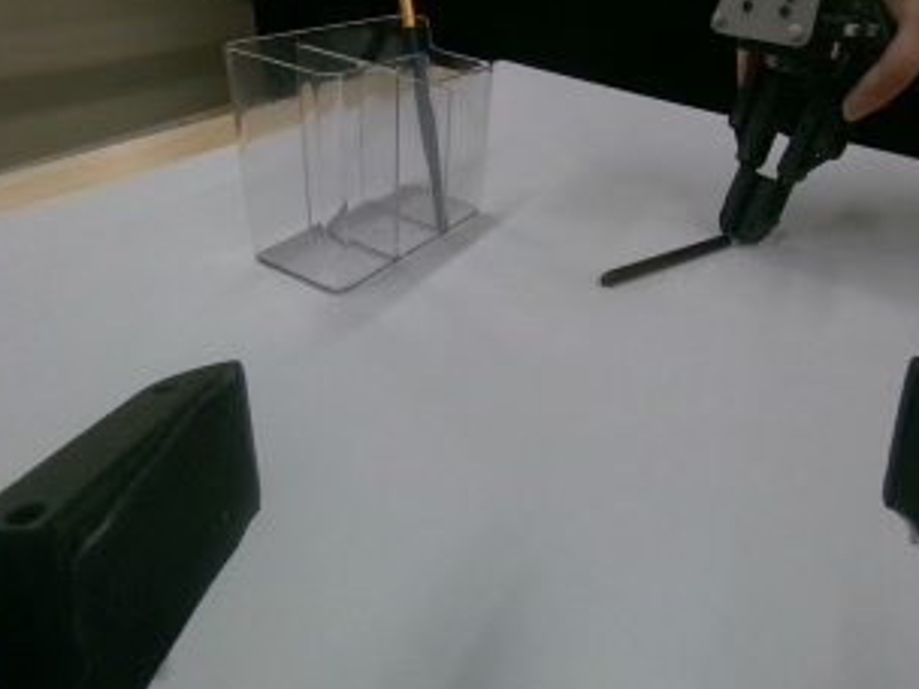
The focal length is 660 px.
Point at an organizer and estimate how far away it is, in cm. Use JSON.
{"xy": [343, 116], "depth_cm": 26.6}
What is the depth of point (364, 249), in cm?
31.1
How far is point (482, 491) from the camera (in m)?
0.222
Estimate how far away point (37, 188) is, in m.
0.410
